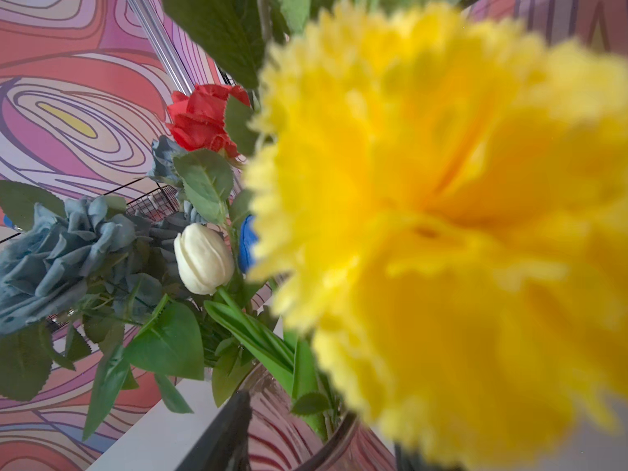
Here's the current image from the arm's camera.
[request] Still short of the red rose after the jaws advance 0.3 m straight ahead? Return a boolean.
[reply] False
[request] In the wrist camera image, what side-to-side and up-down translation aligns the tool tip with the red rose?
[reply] 0.098 m left, 0.068 m up.
